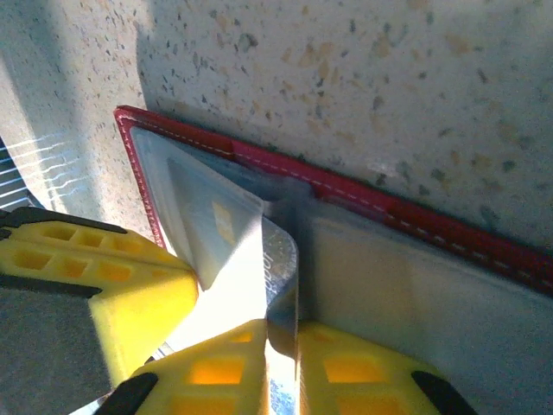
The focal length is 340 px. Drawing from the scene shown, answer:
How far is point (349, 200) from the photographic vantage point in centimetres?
6.6

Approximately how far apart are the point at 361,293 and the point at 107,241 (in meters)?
0.099

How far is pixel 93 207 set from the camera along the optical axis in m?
0.245

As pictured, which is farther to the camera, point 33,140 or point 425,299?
point 33,140

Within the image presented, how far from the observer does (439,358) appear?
0.206ft

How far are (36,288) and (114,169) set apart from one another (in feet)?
0.305

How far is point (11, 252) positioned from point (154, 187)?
0.151ft

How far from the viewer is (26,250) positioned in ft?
0.343

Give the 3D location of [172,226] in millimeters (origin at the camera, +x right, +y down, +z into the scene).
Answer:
(-39, 6, 125)

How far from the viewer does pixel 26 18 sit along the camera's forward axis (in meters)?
0.167

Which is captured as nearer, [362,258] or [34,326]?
[362,258]

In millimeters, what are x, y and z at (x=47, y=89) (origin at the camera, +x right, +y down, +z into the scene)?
(-136, -71, 197)

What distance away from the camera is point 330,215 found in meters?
0.067

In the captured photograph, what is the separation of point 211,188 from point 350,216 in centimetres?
4.0

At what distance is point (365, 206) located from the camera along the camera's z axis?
2.50 inches

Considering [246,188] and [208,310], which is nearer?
[246,188]

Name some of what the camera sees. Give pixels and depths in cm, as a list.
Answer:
- holder (415,220): 5.8 cm
- credit card (282,259): 7.6 cm

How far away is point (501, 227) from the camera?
0.167 ft
